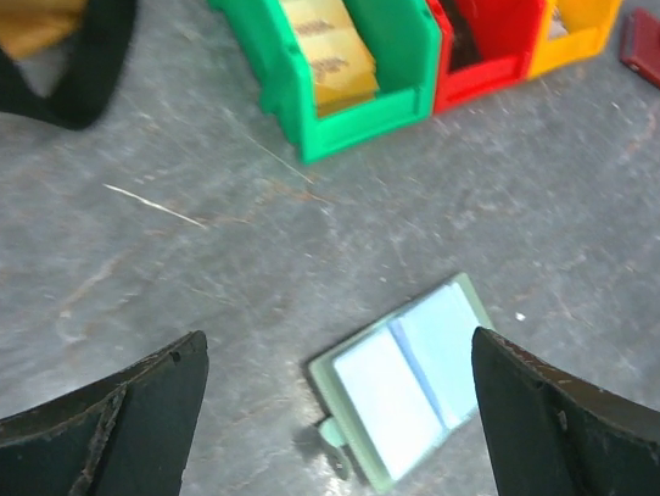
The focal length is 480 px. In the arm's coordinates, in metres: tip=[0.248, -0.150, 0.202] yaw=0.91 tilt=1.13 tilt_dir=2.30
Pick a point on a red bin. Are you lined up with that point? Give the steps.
Red bin: pixel (490, 23)
Spot straight below the gripper: (240, 370)
Offset right in the picture ≈ 0.204 m
Offset up in the picture ≈ 0.308 m
Picture right, in the arm's axes = (cos(yaw), sin(yaw)) = (cos(0.91), sin(0.91)) = (0.614, 0.790)
Picture up, in the arm's axes = (-sin(yaw), cos(yaw)) = (-0.790, 0.614)
Move = offset right × picture right + offset up × picture up = 0.204 × (0.614, 0.790) + 0.308 × (-0.790, 0.614) = (-0.118, 0.350) m
Goal = tip + move = (0.248, -0.150) + (-0.118, 0.350) = (0.130, 0.200) m
Length of the move = √((-0.118)² + 0.350²) = 0.369 m
Lined up (within 0.02 m)? 0.369 ≥ 0.02, so no
